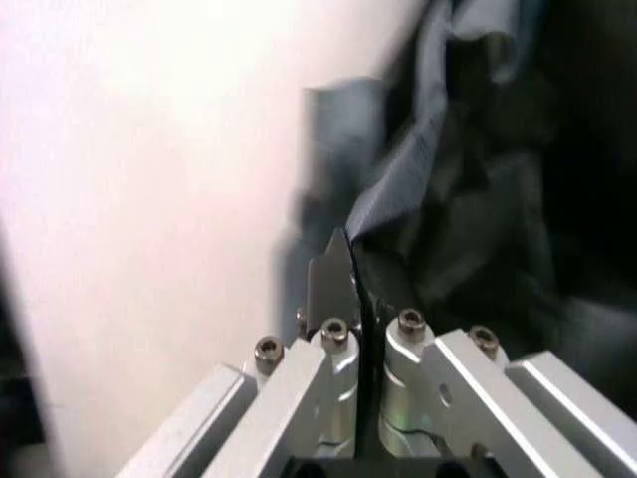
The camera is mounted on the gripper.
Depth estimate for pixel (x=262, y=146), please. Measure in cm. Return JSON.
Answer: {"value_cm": 35.9}
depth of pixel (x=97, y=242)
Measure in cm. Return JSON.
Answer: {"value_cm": 47.0}
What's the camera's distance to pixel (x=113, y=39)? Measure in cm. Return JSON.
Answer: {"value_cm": 40.1}
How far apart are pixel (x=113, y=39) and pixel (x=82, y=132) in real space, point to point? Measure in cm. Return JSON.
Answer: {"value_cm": 11.4}
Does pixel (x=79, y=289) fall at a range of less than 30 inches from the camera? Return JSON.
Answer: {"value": true}
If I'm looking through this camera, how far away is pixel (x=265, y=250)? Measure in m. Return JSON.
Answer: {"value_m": 0.382}
